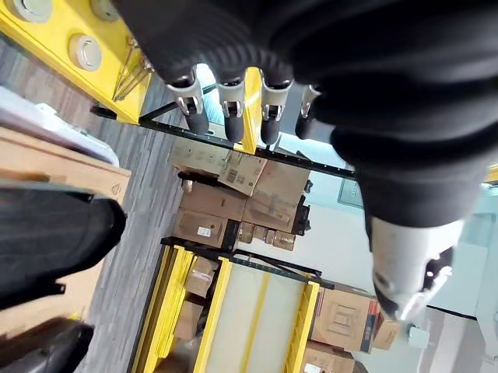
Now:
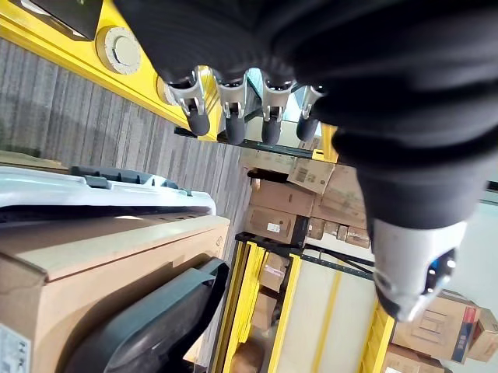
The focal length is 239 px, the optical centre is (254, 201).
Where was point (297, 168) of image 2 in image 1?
[228, 169]
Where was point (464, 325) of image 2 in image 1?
[369, 317]
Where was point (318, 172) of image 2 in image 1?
[247, 173]
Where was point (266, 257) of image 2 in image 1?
[194, 261]
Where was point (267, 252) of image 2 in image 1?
[195, 256]
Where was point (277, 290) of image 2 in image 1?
[204, 296]
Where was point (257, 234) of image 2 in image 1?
[187, 238]
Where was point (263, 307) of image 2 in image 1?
[188, 315]
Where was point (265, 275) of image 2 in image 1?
[192, 280]
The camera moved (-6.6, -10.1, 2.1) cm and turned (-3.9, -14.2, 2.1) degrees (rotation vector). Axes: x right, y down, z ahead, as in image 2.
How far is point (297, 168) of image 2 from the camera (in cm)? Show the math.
Match in image 1: (228, 169)
Lens distortion: small
Corrected for the turn = (228, 169) rotated by (3.9, 14.2, -2.1) degrees = (286, 152)
Disparity in y = 152 - 168 = -16 px
Pixels from centre = 152 - 201 = -49 px
Depth = (focal length * move down - pixels from centre * move ahead) / disparity = (239 * (-10.1) - (-49) * 2.1) / (-16) = (-2413.9 - (-102.9)) / (-16) = -2311 / (-16) = 144.4 cm
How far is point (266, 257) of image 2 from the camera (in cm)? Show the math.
Match in image 1: (194, 261)
Lens distortion: small
Corrected for the turn = (194, 261) rotated by (3.9, 14.2, -2.1) degrees = (257, 243)
Disparity in y = 243 - 257 = -14 px
Pixels from centre = 243 - 201 = 42 px
Depth = (focal length * move down - pixels from centre * move ahead) / disparity = (239 * (-10.1) - 42 * 2.1) / (-14) = (-2413.9 - 88.2) / (-14) = -2502.1 / (-14) = 178.7 cm
